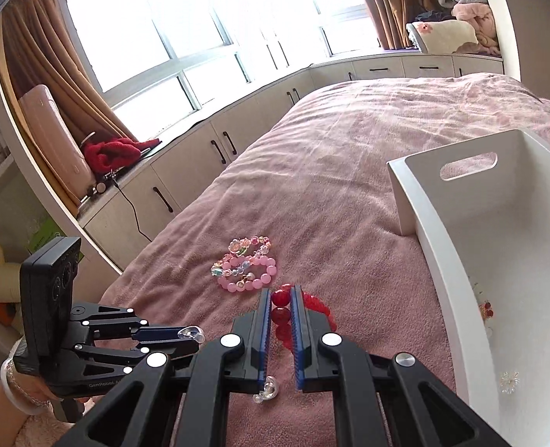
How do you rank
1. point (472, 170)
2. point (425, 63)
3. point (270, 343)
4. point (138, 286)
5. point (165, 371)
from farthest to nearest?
1. point (425, 63)
2. point (138, 286)
3. point (472, 170)
4. point (270, 343)
5. point (165, 371)

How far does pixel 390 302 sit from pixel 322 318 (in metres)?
0.134

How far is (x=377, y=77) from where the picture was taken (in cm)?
130.7

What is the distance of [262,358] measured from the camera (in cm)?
7.0

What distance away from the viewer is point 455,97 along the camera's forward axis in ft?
1.303

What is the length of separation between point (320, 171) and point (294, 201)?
0.078 meters

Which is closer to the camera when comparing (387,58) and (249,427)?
(249,427)

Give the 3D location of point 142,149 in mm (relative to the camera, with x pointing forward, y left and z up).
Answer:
(937, 610, 342)

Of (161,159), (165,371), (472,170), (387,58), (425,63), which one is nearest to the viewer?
(165,371)

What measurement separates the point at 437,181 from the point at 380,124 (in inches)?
10.87

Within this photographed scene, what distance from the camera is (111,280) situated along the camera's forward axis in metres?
0.459

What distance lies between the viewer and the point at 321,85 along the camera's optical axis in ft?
5.159

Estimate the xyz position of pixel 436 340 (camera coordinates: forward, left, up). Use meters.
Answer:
(0.147, -0.134, -0.096)

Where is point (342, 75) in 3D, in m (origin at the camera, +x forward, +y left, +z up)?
(1.432, -0.475, 1.077)

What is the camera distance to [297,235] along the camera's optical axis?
0.988ft

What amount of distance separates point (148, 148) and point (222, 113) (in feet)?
1.272

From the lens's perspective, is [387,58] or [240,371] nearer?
[240,371]

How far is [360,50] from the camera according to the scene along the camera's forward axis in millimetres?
1590

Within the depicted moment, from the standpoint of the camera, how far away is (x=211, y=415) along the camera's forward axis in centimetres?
4.4

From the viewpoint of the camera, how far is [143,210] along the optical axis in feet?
2.672

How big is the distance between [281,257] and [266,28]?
264.8 centimetres

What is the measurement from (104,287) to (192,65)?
1.693 metres

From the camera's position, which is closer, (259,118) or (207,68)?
(259,118)
